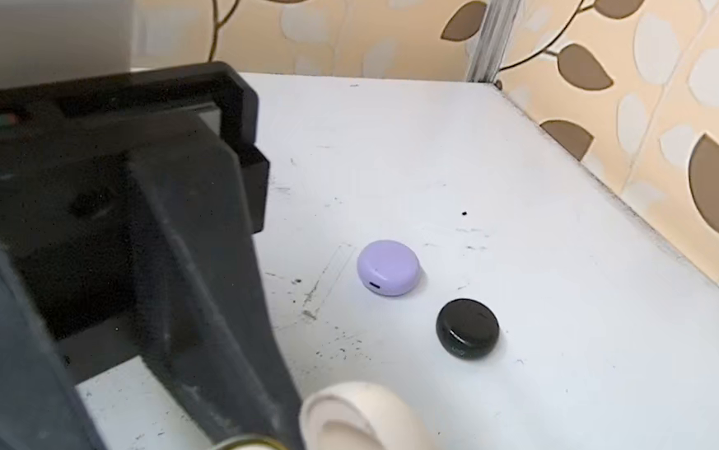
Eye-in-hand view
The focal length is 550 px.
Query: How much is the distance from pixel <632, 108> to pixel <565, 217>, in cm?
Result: 19.7 cm
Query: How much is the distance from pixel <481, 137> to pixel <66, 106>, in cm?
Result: 60.4 cm
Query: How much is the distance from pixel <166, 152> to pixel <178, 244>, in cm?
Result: 2.1 cm
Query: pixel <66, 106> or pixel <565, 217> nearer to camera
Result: Pixel <66, 106>
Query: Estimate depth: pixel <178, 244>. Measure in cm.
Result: 13.2 cm
